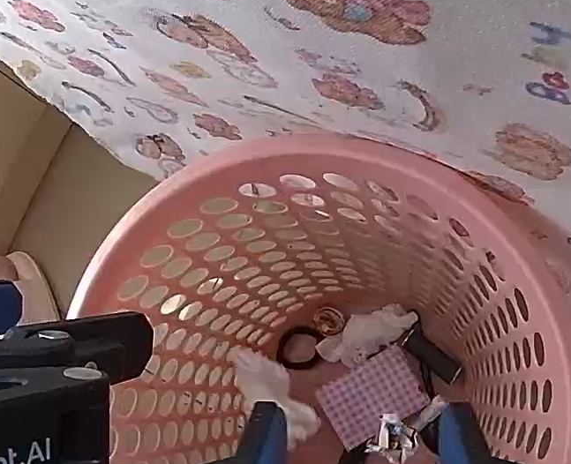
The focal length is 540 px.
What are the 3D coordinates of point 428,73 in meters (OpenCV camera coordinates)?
(0.033, -0.038, 0.123)

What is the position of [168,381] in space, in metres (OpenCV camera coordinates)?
(-0.074, 0.090, 0.321)

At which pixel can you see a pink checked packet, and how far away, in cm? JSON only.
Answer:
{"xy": [371, 392], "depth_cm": 38.4}

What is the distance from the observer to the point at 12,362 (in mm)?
89

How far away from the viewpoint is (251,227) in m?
0.303

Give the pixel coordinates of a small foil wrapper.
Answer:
(394,433)

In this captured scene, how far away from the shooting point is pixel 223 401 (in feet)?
1.231

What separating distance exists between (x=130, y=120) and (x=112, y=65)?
3.76 inches

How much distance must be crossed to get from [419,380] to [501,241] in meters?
0.217

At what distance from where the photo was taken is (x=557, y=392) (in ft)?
0.639

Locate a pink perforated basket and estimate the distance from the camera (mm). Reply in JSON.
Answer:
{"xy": [531, 355], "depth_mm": 228}

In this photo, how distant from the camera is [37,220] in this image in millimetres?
554

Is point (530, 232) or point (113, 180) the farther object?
point (113, 180)

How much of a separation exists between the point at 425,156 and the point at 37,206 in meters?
0.477

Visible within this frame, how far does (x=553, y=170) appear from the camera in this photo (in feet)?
0.488

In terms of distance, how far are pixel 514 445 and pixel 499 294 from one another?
8.2cm

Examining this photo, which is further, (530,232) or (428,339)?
(428,339)

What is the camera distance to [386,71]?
134mm

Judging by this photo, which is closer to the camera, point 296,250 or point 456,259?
point 456,259

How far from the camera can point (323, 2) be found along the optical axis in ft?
0.362
